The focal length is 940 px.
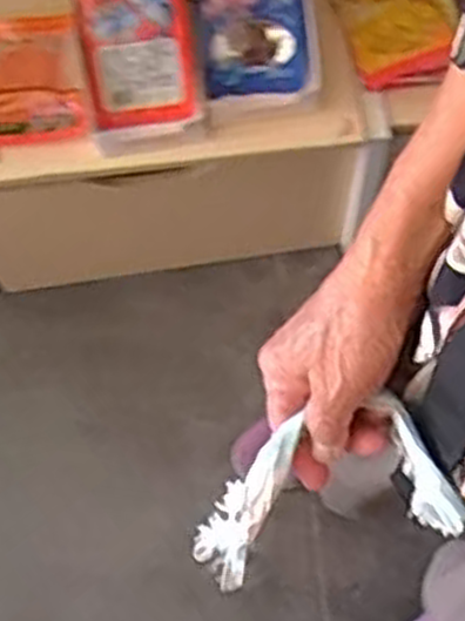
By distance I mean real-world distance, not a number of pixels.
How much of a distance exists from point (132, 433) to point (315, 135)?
0.474 meters

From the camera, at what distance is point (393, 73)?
1.008m

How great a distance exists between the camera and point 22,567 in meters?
1.189

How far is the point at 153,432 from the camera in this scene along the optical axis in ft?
4.055

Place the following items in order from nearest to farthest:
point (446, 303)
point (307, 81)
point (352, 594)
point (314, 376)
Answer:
point (446, 303) < point (314, 376) < point (307, 81) < point (352, 594)

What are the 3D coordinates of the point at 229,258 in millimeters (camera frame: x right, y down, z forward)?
(-4, -72, 1296)

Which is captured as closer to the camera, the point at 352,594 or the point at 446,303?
the point at 446,303

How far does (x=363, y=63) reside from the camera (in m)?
1.011

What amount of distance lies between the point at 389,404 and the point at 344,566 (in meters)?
0.763

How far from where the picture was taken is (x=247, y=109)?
1.003 m

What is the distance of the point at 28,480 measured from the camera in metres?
1.216

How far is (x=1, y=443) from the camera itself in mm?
1227

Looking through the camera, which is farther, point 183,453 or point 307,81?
point 183,453

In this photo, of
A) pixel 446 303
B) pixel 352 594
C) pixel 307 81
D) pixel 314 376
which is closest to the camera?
pixel 446 303

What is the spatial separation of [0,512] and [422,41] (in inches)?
30.30

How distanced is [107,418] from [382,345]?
0.829 metres

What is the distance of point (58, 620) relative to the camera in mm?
1175

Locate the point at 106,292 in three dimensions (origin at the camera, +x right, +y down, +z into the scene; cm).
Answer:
(-17.5, -2.5, 129.8)

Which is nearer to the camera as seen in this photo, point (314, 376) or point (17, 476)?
point (314, 376)

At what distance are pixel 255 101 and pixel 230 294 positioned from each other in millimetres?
348

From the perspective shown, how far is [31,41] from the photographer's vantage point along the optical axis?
105.2 cm

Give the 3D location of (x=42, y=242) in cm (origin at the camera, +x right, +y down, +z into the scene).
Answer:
(-23.8, -8.6, 116.8)

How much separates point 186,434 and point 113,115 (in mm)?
443
